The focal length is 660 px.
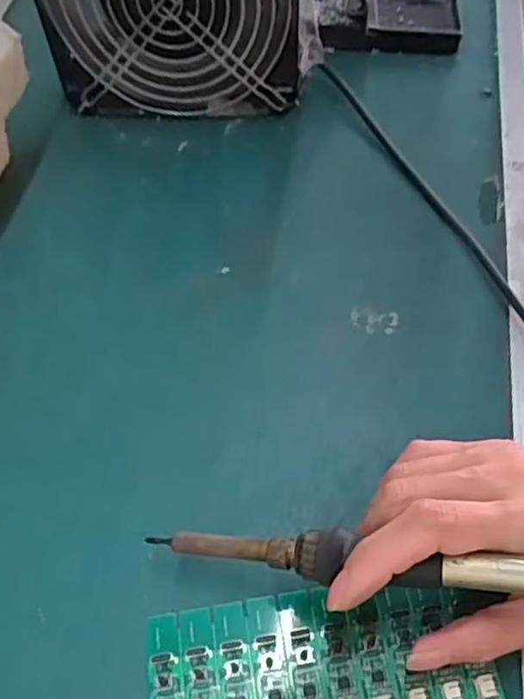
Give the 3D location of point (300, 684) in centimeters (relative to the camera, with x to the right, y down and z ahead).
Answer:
(1.5, 13.5, 25.0)

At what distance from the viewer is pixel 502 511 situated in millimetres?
224

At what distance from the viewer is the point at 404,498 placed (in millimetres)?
243

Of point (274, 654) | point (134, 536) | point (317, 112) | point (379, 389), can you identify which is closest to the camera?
point (274, 654)

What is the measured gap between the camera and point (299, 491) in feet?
0.994

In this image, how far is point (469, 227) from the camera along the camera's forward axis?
400 mm

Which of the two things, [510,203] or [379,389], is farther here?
[510,203]

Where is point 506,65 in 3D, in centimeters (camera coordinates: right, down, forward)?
(17.5, -20.0, 48.3)

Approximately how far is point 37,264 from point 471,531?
28.4 centimetres

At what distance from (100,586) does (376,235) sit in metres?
0.252

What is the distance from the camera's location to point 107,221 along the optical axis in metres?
0.417

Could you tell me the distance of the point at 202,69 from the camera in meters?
0.433

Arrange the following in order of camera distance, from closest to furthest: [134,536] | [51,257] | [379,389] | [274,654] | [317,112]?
[274,654] → [134,536] → [379,389] → [51,257] → [317,112]

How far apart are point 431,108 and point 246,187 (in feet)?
0.480

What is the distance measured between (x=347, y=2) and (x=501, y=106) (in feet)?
0.508

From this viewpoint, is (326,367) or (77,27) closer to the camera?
(326,367)

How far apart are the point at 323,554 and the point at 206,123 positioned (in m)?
0.319

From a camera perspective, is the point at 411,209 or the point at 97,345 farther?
the point at 411,209

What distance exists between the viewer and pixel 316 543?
0.793 ft

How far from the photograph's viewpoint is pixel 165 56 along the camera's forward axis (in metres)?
0.428

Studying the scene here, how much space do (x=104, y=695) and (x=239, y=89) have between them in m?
0.360

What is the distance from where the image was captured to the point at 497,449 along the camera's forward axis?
0.261 m

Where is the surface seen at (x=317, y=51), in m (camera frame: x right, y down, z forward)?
(0.037, -0.188, 0.445)
